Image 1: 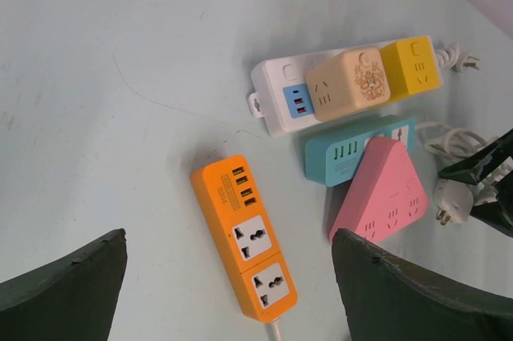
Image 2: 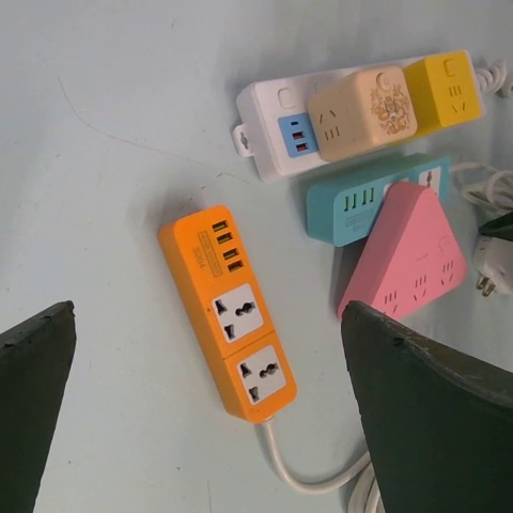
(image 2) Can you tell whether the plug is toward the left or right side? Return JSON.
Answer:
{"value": "right"}
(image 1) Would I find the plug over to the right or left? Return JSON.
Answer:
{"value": "right"}
